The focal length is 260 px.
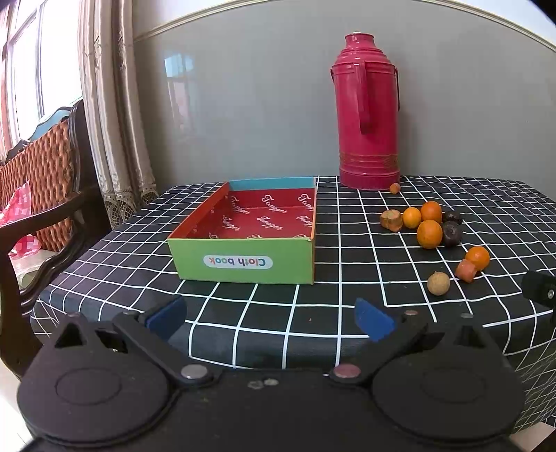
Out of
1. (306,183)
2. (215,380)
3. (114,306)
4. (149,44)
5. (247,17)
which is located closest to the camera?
(215,380)

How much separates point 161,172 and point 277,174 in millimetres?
379

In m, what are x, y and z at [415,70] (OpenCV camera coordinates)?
(0.369, -0.429, 0.493)

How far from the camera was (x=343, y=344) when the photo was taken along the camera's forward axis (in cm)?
19.7

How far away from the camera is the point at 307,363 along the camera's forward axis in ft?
0.65

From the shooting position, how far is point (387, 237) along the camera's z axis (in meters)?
0.34

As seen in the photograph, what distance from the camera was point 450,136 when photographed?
1.787 ft

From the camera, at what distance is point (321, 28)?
1.631ft

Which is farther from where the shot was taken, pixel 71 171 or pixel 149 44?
pixel 71 171

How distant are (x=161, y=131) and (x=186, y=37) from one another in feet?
1.01

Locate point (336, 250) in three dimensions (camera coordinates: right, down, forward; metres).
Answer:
(0.082, 0.018, 0.330)

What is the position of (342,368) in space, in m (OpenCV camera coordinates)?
(0.018, 0.035, 0.061)

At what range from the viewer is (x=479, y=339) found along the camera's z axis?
0.06 metres

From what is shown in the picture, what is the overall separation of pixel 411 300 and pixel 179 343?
22.9cm

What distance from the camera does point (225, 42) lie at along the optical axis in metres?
0.56

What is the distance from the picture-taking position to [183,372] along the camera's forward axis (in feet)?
0.19

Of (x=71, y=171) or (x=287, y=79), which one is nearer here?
(x=287, y=79)

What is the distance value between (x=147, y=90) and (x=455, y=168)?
940mm

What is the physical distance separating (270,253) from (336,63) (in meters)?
0.45

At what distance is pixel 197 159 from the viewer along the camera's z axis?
28.45 inches

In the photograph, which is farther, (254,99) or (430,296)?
(254,99)

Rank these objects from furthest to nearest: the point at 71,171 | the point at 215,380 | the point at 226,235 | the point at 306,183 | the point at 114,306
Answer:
1. the point at 71,171
2. the point at 306,183
3. the point at 226,235
4. the point at 114,306
5. the point at 215,380

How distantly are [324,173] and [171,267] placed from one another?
48.4cm
